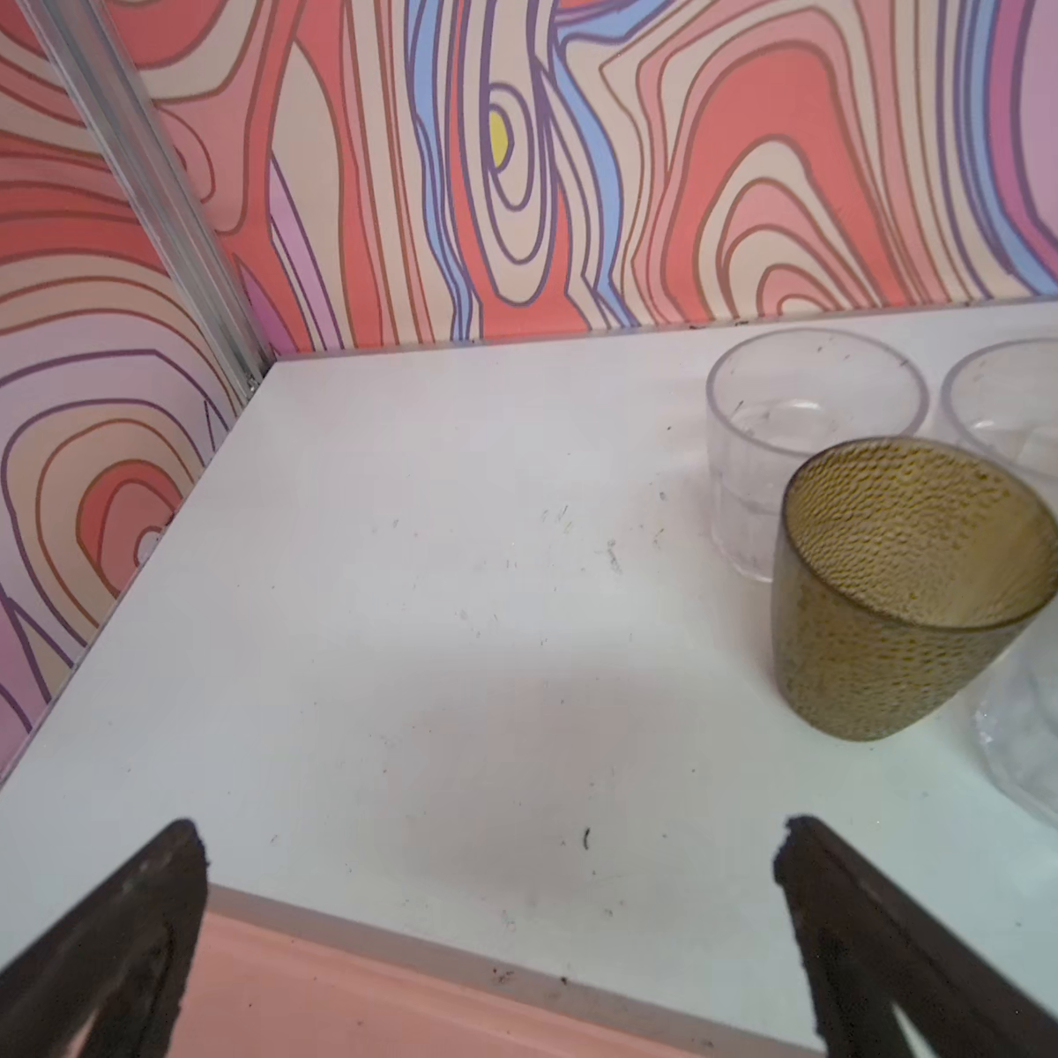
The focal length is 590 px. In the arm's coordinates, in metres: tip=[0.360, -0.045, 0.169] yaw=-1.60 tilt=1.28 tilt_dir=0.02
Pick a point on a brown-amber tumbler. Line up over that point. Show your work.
Brown-amber tumbler: pixel (895, 622)
Where the gripper would land: (557, 1033)
Offset right in the picture ≈ 0.113 m
Offset up in the picture ≈ 0.073 m
Picture right, in the arm's axes = (cos(yaw), sin(yaw)) = (cos(-1.60), sin(-1.60)) = (-0.029, -1.000)
Picture up, in the arm's axes = (-sin(yaw), cos(yaw)) = (1.000, -0.029)
Move = offset right × picture right + offset up × picture up = 0.113 × (-0.029, -1.000) + 0.073 × (1.000, -0.029) = (0.070, -0.115) m
New position = tip + move = (0.360, -0.045) + (0.070, -0.115) = (0.430, -0.160) m
Length of the move = √(0.070² + (-0.115)²) = 0.135 m
Lined up already (within 0.02 m)? 0.135 ≥ 0.02, so no
